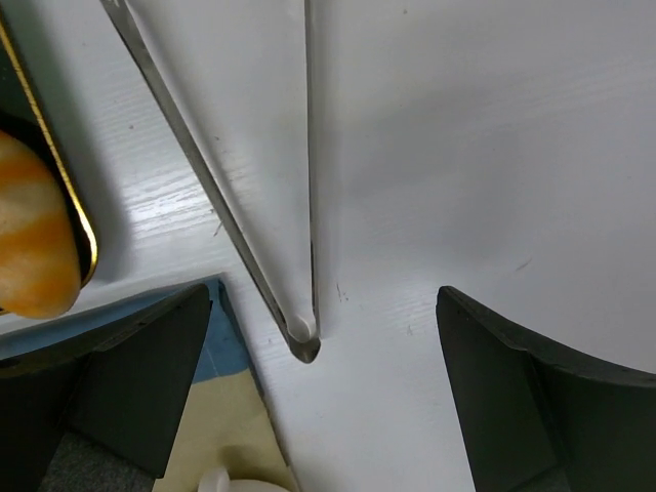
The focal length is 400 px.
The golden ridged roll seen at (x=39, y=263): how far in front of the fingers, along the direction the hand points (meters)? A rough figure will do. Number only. 0.04
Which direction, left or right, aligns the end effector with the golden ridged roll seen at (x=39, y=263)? left
